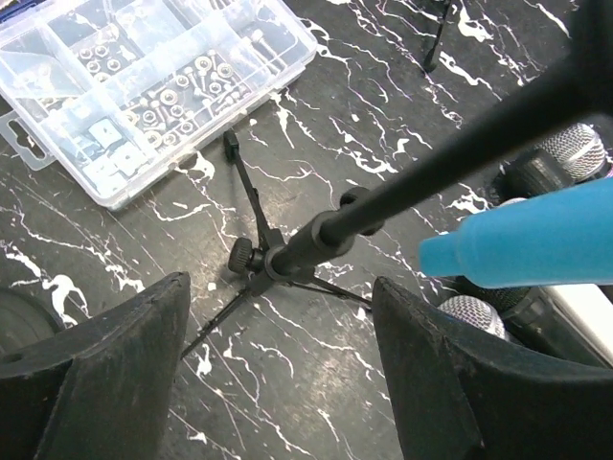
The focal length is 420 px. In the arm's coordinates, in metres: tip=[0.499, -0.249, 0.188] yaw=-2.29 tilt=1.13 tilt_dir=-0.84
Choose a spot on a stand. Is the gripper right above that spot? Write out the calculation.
Stand: at (249, 259)
Spot straight below the gripper: (230, 309)
Offset right in the picture ≈ 0.005 m
Offset up in the picture ≈ 0.027 m
Picture right, in the arm's axes = (cos(yaw), sin(yaw)) = (cos(-2.29), sin(-2.29)) = (-0.659, -0.752)
Picture up, in the arm's axes = (-sin(yaw), cos(yaw)) = (0.752, -0.659)
Move = offset right * picture right + offset up * picture up = 0.005 * (-0.659, -0.752) + 0.027 * (0.752, -0.659) = (0.017, -0.022) m
New position = tip + move = (0.499, -0.249) + (0.017, -0.022) = (0.516, -0.271) m
Length of the move = sqrt(0.017^2 + (-0.022)^2) = 0.028 m
Lined up (within 0.02 m)? 0.028 >= 0.02, so no
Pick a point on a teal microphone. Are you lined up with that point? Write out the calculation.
Teal microphone: at (607, 232)
Spot straight below the gripper: (230, 309)
Offset right in the picture ≈ 0.088 m
Offset up in the picture ≈ 0.010 m
Picture right, in the arm's axes = (cos(yaw), sin(yaw)) = (cos(-2.29), sin(-2.29)) = (-0.659, -0.752)
Picture up, in the arm's axes = (-sin(yaw), cos(yaw)) = (0.752, -0.659)
Move = offset right * picture right + offset up * picture up = 0.088 * (-0.659, -0.752) + 0.010 * (0.752, -0.659) = (-0.050, -0.073) m
New position = tip + move = (0.499, -0.249) + (-0.050, -0.073) = (0.449, -0.322) m
Length of the move = sqrt((-0.050)^2 + (-0.073)^2) = 0.088 m
Lined up (within 0.02 m)? 0.088 >= 0.02, so no
